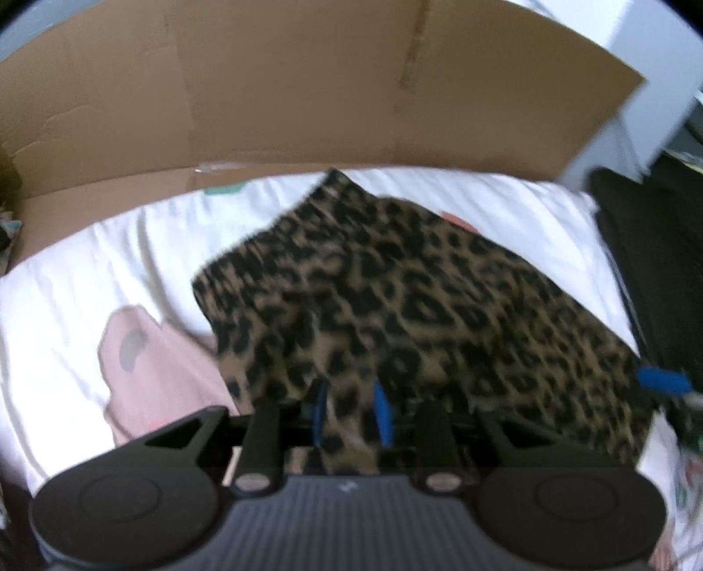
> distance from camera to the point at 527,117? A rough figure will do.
approx. 0.25 m
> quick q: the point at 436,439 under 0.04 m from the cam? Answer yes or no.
no
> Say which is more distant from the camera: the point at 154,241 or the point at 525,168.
the point at 525,168
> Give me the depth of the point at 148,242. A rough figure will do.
approx. 0.23 m
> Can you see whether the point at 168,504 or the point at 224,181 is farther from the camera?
the point at 224,181
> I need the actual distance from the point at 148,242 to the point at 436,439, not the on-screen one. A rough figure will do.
approx. 0.26 m
